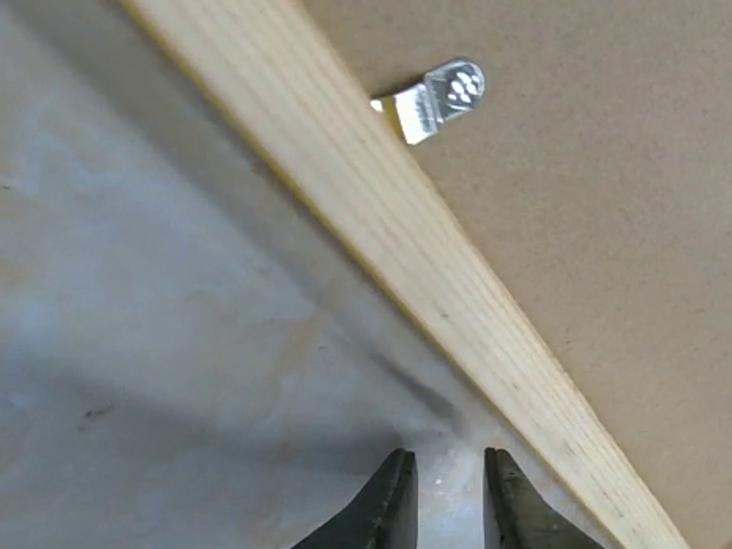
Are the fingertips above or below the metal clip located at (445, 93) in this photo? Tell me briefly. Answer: The fingertips appear below the metal clip located at (445, 93) in the photo.
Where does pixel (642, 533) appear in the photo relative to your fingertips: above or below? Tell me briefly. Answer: Pixel (642, 533) appears below the fingertips in the photo.
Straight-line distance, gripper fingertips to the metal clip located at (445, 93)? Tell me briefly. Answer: Approximately 7.8 cm.
